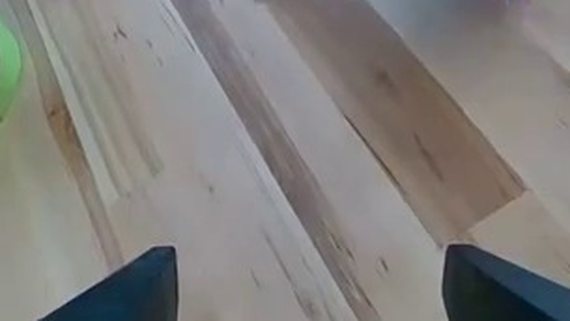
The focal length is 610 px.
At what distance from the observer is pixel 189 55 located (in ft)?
1.125

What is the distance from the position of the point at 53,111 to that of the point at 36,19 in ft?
0.271

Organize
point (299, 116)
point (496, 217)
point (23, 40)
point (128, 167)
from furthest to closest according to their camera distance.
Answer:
1. point (23, 40)
2. point (128, 167)
3. point (299, 116)
4. point (496, 217)

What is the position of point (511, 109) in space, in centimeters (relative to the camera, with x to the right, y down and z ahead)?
(9.7, -2.2, 26.2)

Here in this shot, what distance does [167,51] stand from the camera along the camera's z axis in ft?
1.150

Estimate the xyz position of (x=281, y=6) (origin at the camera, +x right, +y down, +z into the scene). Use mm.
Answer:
(-2, -84, 332)

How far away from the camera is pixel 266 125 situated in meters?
0.305

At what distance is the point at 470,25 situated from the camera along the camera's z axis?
285 millimetres

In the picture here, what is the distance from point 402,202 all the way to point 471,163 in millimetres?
33

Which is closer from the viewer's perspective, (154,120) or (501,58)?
(501,58)

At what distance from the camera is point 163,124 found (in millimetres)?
330

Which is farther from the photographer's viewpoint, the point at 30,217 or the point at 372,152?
the point at 30,217

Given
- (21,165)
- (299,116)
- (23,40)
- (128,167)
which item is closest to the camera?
(299,116)

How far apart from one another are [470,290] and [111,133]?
0.918 ft

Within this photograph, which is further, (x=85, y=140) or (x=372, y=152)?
(x=85, y=140)

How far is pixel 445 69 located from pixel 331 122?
57mm

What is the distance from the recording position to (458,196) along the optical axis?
0.839 feet

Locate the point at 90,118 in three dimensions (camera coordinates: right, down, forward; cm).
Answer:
(-11.4, -2.5, 35.3)

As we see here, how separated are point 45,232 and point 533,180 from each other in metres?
0.250

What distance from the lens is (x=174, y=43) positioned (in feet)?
1.150

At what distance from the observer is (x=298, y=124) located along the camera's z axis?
0.980 ft

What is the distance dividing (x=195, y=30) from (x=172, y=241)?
125 mm

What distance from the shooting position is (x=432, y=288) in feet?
0.804
